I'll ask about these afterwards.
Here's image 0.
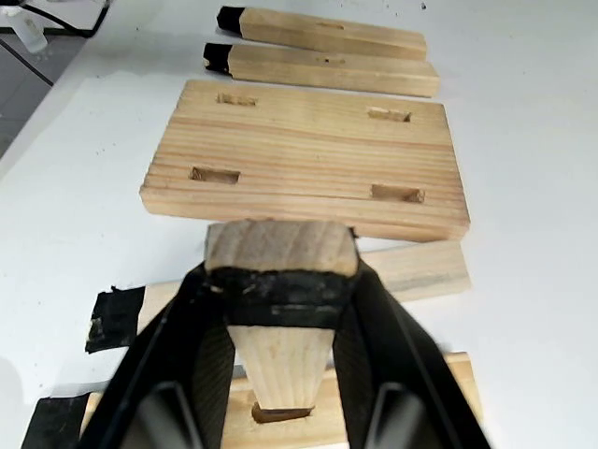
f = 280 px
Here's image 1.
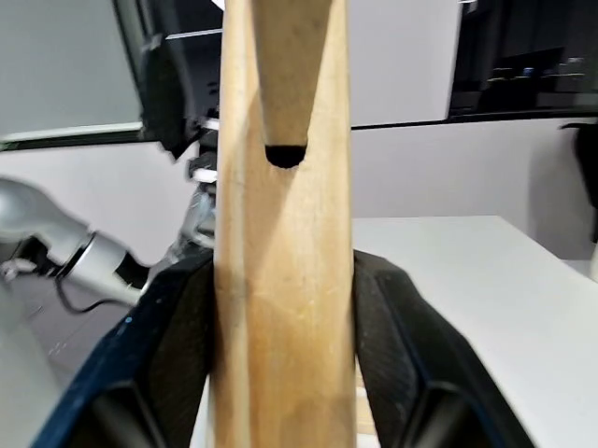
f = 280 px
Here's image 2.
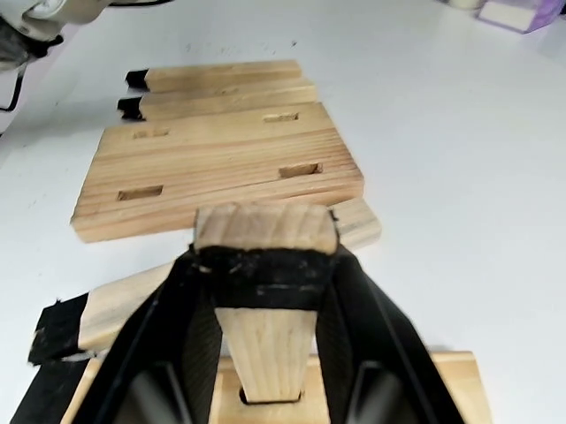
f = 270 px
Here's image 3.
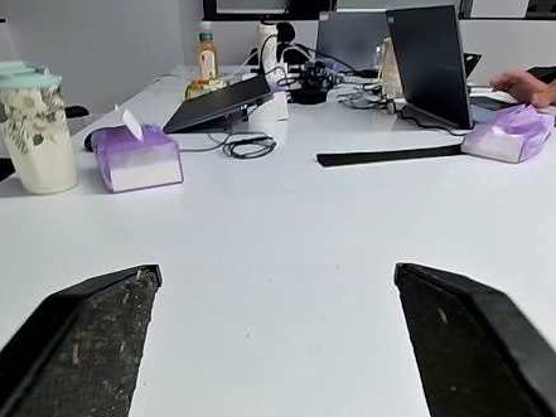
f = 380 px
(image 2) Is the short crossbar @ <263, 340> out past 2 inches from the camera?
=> yes
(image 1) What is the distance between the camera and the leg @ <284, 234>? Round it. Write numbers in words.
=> three inches
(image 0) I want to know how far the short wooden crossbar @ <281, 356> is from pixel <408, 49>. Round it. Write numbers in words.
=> fourteen inches
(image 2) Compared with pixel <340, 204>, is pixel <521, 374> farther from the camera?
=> no
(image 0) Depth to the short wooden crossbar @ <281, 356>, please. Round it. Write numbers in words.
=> three inches
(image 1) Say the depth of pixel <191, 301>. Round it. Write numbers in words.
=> three inches
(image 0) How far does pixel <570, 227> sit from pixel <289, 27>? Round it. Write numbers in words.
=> thirteen inches
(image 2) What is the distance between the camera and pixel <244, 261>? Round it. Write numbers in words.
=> three inches
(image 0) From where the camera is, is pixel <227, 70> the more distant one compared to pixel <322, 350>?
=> yes
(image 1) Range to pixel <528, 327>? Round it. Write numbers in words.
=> eighteen inches
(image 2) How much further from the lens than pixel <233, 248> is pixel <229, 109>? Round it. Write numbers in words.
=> nine inches
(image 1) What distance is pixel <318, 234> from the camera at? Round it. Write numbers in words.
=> three inches
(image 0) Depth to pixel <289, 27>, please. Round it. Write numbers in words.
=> thirteen inches
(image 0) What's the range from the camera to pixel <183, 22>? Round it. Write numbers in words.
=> fourteen inches
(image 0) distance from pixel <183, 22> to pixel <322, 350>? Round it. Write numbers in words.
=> seventeen inches
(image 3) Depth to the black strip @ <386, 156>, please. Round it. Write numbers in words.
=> twenty-six inches
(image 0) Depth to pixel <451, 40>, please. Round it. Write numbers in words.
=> fourteen inches
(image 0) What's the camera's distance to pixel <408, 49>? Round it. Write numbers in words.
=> twelve inches
